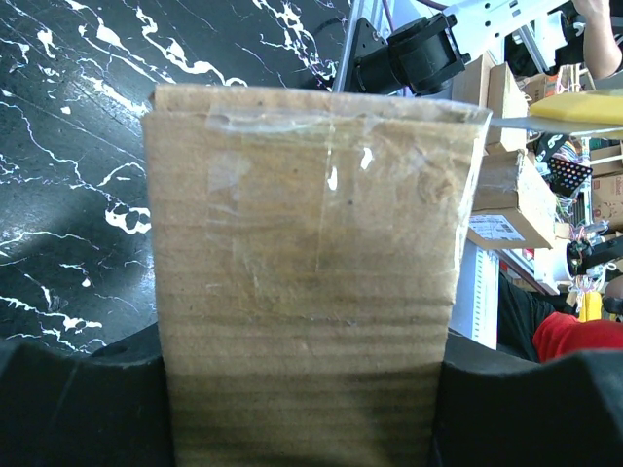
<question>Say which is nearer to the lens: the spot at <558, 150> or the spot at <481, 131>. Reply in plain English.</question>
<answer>The spot at <481, 131> is nearer the lens.</answer>
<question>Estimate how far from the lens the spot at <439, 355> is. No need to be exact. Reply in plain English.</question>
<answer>The camera is 70 millimeters from the spot at <439, 355>.</answer>
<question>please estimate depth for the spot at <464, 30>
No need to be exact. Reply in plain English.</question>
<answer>About 438 millimeters.</answer>
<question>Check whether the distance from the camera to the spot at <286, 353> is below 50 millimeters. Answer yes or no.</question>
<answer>No</answer>
